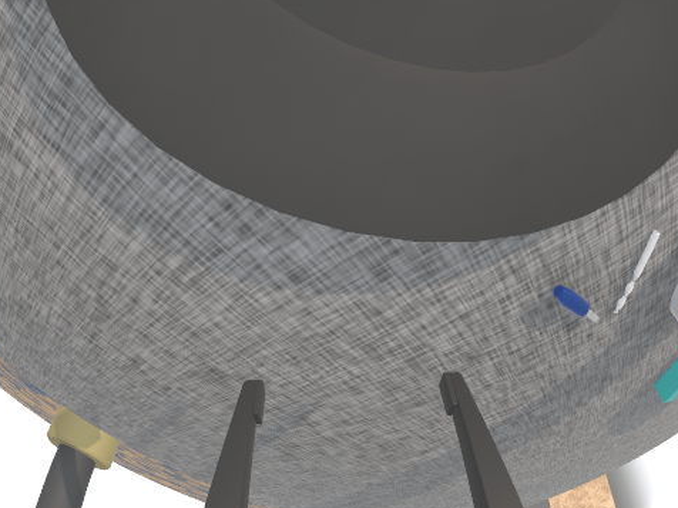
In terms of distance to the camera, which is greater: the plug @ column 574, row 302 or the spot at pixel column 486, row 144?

The plug @ column 574, row 302

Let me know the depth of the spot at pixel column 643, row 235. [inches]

Around 4.8 in

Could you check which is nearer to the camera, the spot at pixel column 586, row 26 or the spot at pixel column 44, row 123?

The spot at pixel column 586, row 26

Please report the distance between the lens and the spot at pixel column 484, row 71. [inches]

Around 3.4 in

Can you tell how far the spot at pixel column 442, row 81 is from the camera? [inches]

Around 3.5 in

